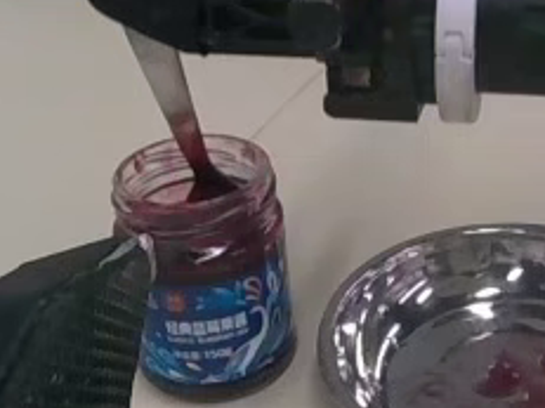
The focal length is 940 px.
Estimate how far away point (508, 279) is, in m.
0.362
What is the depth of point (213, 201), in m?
0.294
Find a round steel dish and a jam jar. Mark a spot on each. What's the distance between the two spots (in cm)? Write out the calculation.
Round steel dish: pixel (350, 331), depth ~ 33.1 cm
Jam jar: pixel (206, 267), depth ~ 29.5 cm
Gap across the image ~ 5.1 cm
Depth gap = 33.1 - 29.5 = 3.6 cm
Total distance = sqrt(gap across the image**2 + depth gap**2) = sqrt(5.1**2 + 3.6**2) = 6.2 cm
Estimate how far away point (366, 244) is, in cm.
41.3
